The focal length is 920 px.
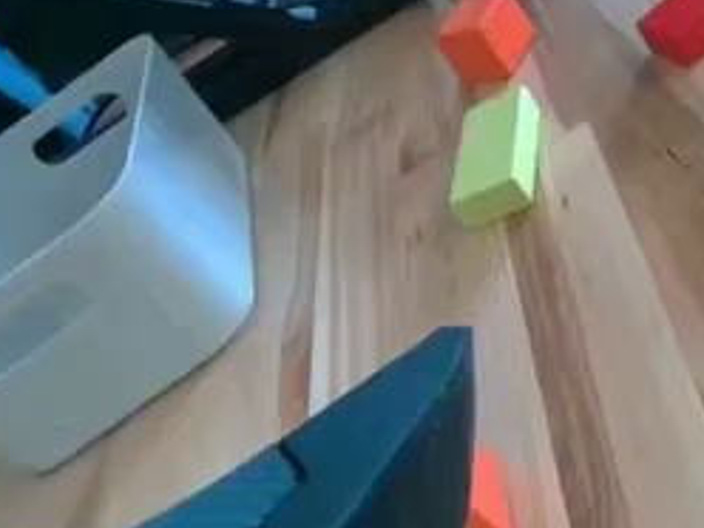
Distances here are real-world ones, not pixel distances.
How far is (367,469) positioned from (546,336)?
216mm

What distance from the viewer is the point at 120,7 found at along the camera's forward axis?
553mm

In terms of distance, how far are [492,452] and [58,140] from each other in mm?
368

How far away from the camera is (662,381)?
0.786 feet

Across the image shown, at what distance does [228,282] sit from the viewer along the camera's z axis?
40.3 centimetres

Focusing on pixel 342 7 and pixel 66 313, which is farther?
pixel 342 7

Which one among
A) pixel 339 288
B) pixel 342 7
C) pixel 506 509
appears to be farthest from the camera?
pixel 342 7

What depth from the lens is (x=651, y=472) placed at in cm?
22.4

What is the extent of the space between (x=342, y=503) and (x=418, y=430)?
1.4cm

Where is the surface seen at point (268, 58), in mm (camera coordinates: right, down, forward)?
(-47, -124, 575)

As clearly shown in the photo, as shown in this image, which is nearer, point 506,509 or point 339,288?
point 506,509

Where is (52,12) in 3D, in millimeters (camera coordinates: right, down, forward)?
(-164, -143, 565)

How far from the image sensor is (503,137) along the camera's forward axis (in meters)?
0.346

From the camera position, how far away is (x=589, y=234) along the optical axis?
29.9 centimetres

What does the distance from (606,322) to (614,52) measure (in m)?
0.148

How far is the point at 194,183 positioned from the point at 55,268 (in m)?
0.079

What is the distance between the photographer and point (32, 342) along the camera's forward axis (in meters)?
0.389

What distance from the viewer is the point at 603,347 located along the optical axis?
0.262 meters

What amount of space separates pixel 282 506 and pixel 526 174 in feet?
0.919

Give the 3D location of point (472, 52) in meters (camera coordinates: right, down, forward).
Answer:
(0.053, -0.093, 0.402)

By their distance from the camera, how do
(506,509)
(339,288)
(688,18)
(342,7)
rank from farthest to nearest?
(342,7), (339,288), (688,18), (506,509)

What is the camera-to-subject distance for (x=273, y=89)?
1.903 feet

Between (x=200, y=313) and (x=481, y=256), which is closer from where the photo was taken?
(x=481, y=256)
